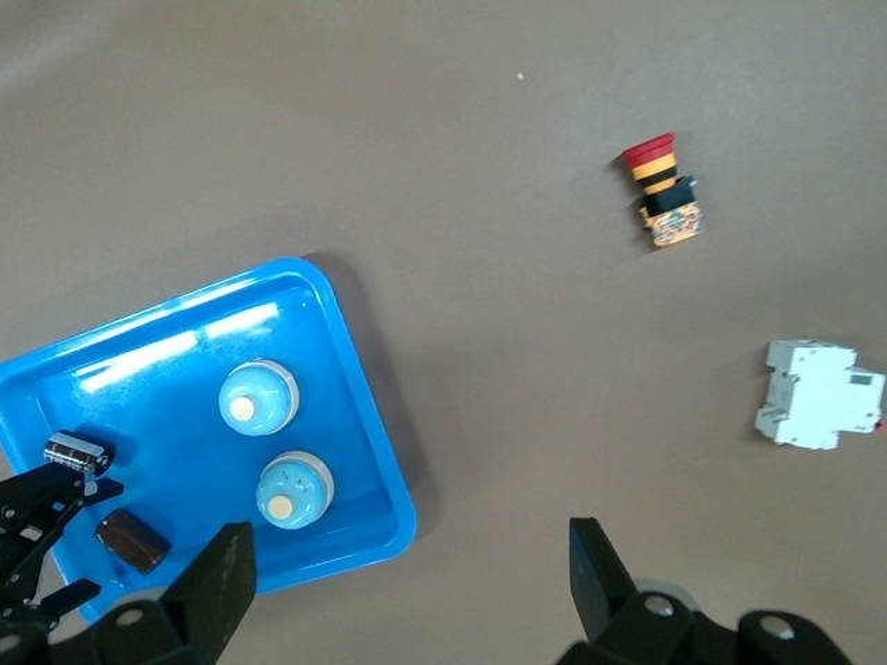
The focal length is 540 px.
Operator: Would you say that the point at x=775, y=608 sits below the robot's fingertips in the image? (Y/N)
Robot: Y
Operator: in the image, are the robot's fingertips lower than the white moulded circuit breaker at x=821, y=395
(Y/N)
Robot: Y
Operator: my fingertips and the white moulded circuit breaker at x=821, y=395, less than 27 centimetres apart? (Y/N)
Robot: N
